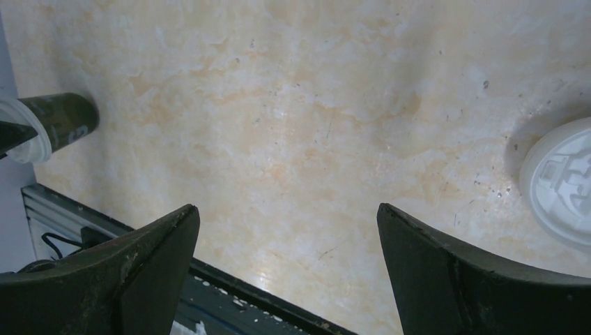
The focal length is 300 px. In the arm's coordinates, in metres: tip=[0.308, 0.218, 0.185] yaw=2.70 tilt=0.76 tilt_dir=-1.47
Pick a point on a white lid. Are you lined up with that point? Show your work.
White lid: pixel (555, 174)
Where the gripper would land if it went straight down: (365, 153)
Gap right in the image ≈ 0.140 m
Gap up in the image ≈ 0.005 m, after correcting for the viewing angle (in raw pixels, the point is below the landing spot)
Image right, in the arm's axes = (cos(yaw), sin(yaw)) = (cos(2.70), sin(2.70)) = (-0.904, 0.427)
Image up, in the arm's axes = (-sin(yaw), cos(yaw)) = (-0.427, -0.904)
Move = gap right × image right + gap up × image up = 0.140 × (-0.904, 0.427) + 0.005 × (-0.427, -0.904) = (-0.129, 0.055) m
Goal = tip + move = (0.308, 0.218) + (-0.129, 0.055) = (0.179, 0.273) m
Length of the move = √((-0.129)² + 0.055²) = 0.140 m
Lined up (within 0.02 m)? 0.140 ≥ 0.02, so no
